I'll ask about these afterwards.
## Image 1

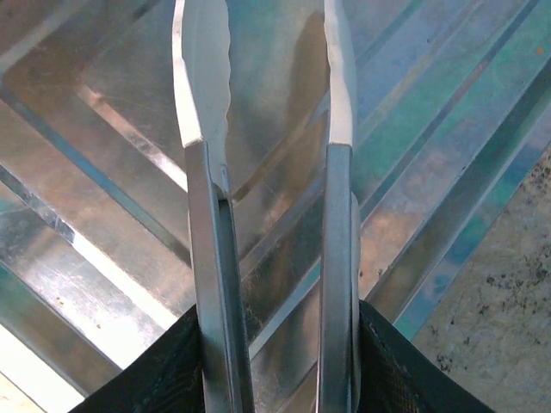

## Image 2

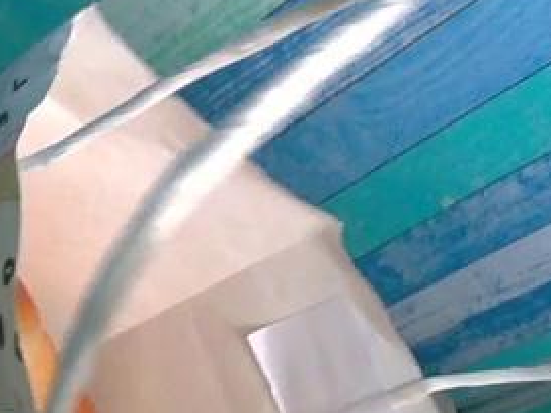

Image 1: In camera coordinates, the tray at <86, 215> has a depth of 12.9 cm.
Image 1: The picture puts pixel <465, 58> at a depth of 16.1 cm.
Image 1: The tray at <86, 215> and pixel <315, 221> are 9.0 cm apart.
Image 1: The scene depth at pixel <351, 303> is 8.1 cm.
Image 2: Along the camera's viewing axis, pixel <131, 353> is 31.0 cm out.
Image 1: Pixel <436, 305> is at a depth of 14.0 cm.
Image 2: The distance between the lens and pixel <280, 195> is 25.4 cm.
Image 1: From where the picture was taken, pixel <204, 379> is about 7.8 cm away.
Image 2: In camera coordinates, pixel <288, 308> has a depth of 27.1 cm.
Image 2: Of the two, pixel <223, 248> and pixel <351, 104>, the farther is pixel <351, 104>.
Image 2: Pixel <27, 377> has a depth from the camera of 12.8 cm.
